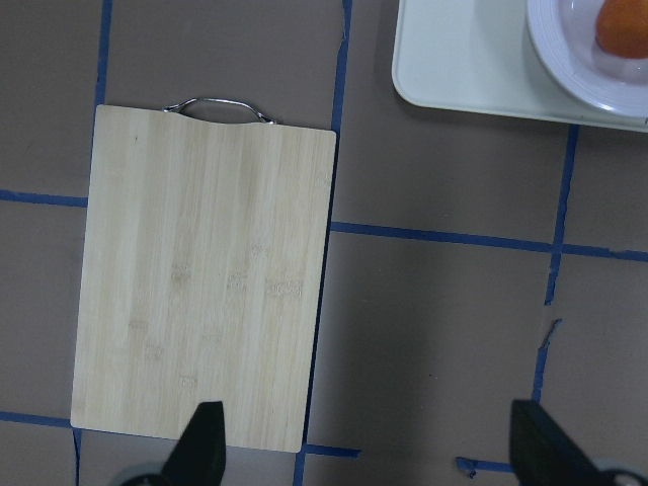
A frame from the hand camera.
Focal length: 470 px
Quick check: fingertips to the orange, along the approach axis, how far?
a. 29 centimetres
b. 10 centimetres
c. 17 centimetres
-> a.
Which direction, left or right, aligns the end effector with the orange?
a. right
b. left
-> a.
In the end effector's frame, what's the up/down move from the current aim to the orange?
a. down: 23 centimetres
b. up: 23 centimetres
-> b.
